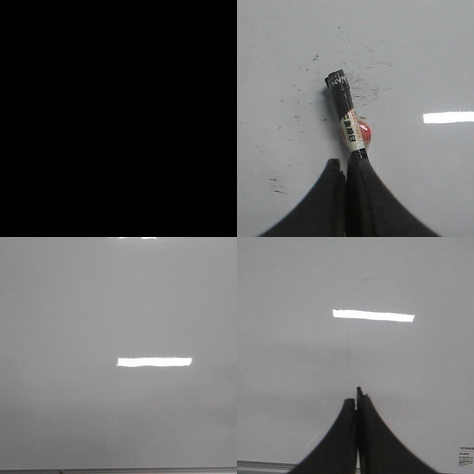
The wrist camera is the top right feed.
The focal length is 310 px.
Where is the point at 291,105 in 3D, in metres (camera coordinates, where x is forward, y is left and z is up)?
(0.323, 0.067, 0.014)

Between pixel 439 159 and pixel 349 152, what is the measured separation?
9.2 cm

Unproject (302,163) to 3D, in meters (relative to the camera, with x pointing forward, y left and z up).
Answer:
(0.318, 0.055, -0.047)

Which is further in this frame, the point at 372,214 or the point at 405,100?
the point at 405,100

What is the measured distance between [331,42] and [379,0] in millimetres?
69

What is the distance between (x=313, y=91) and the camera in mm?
323

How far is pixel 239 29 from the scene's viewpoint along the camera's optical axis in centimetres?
32.9

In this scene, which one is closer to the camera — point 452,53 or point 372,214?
point 372,214

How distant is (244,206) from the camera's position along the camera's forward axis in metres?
0.32

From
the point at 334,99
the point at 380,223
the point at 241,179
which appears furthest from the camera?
the point at 241,179

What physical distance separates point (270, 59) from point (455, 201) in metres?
0.24

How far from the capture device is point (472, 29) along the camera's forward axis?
32.7cm

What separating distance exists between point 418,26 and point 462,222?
0.675ft

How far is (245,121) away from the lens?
1.056ft

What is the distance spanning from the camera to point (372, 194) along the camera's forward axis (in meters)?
0.09

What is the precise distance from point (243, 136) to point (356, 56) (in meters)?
0.14

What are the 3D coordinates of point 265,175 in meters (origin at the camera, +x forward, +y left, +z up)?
(0.318, 0.093, -0.058)

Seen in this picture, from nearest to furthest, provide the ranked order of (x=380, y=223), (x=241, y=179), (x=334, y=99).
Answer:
(x=380, y=223)
(x=334, y=99)
(x=241, y=179)

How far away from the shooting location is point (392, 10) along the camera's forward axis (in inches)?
12.94

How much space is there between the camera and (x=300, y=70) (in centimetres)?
32.5

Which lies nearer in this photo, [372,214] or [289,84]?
[372,214]

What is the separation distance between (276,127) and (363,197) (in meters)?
0.24

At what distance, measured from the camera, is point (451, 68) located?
0.32 metres
